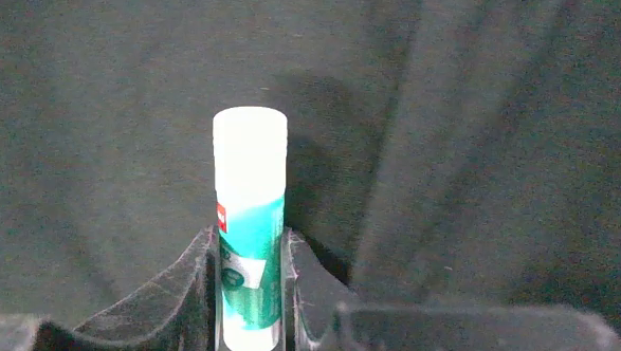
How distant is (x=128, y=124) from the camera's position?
160mm

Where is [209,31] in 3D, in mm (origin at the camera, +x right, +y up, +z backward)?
(-32, 46, -145)

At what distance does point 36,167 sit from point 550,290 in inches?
7.46

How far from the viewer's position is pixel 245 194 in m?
0.12

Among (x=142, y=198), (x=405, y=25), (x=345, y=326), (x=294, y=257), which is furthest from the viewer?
(x=142, y=198)

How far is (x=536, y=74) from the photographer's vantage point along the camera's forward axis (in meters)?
0.15

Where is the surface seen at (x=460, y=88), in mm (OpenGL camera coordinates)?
(45, 26, -144)

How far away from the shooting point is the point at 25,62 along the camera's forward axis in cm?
15.5

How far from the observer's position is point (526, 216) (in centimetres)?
16.0

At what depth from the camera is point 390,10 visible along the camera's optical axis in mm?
143

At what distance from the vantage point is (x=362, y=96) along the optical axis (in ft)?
0.50

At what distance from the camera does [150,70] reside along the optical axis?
0.502 feet

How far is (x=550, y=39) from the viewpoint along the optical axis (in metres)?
0.14

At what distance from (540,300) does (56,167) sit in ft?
0.59

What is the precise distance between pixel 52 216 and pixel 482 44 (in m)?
0.16

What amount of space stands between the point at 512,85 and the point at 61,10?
15.0 centimetres

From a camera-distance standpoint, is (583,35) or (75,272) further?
(75,272)

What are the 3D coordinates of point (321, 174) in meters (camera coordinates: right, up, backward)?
(0.003, 0.000, -0.157)

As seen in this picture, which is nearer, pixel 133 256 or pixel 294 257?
pixel 294 257

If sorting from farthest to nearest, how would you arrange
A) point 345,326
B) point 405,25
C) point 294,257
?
point 405,25
point 294,257
point 345,326

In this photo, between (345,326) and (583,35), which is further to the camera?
(583,35)

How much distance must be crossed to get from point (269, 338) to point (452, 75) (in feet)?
0.33

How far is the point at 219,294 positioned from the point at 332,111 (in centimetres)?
6.8
